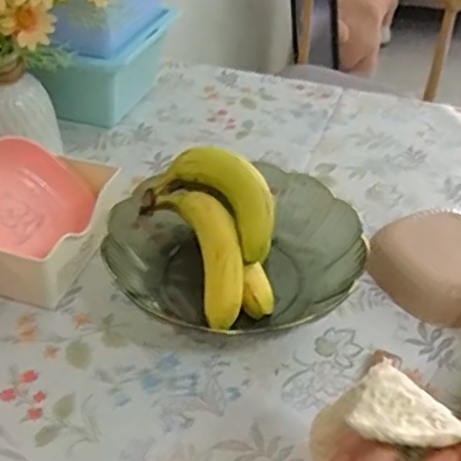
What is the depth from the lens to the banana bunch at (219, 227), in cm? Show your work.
Opposite edges: (212, 146), (212, 329)
Real size across the view ≈ 17.1 cm
Size in pixels = 329 − 146 = 183 px
Focal length ≈ 660 px
Distance from the camera = focal length × real size / size in pixels = 660 × 17.1 / 183 = 61.7 cm
